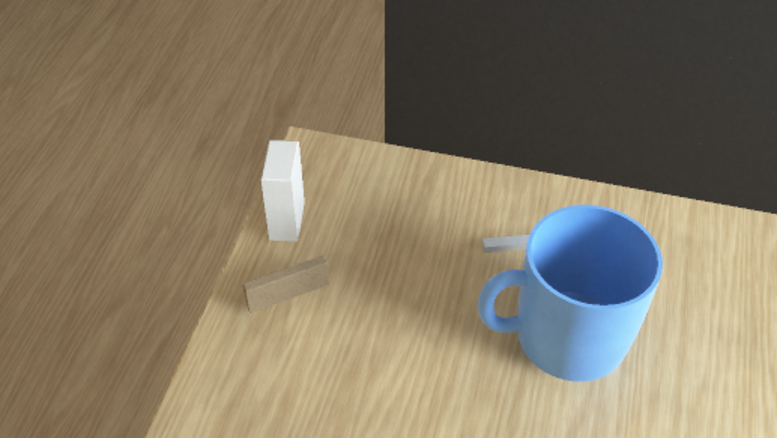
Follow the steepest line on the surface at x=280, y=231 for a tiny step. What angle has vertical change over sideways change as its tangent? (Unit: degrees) 90 deg.
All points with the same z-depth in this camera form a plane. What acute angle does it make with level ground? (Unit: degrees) 42 deg.
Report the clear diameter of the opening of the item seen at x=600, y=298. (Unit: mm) 76 millimetres.
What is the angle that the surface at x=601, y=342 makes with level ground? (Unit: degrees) 88 deg.
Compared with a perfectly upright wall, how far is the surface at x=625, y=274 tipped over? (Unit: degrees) 2 deg.
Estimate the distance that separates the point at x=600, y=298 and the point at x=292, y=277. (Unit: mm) 211 millimetres.
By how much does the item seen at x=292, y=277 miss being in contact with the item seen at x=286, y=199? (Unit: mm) 38 millimetres.
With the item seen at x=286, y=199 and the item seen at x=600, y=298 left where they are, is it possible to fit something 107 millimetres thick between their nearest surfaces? Yes.
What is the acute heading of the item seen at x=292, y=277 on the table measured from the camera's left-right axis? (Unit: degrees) 25 deg.
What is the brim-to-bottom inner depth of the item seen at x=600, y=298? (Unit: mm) 83 millimetres.
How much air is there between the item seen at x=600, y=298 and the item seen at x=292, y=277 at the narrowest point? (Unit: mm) 111 millimetres.
